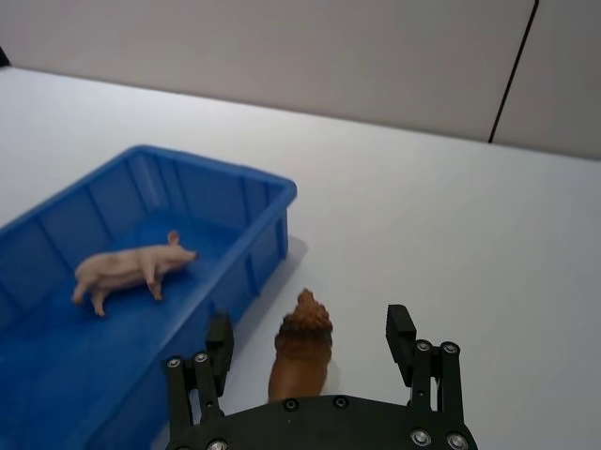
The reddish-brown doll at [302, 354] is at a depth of 8.0 inches.
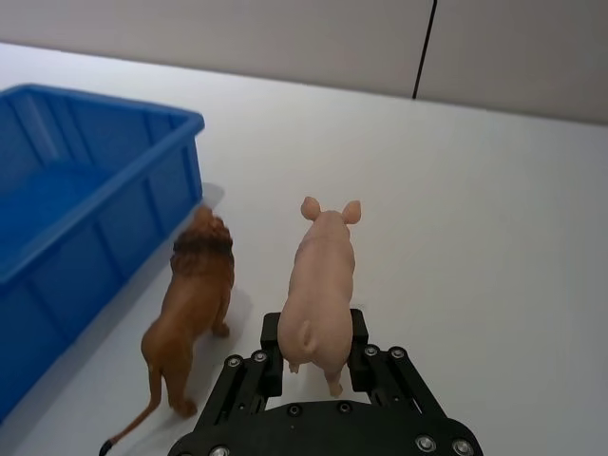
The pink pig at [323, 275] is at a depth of 6.3 inches.
